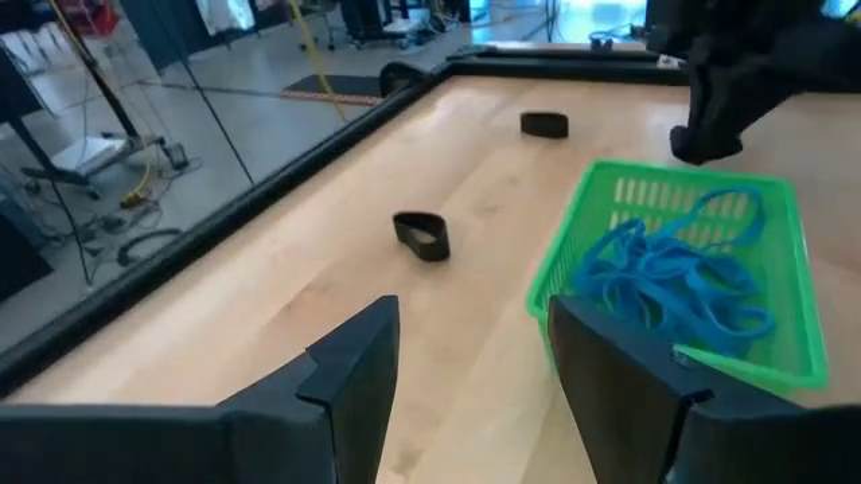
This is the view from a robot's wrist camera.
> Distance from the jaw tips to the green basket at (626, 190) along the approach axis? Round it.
0.19 m
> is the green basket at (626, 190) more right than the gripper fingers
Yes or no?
Yes
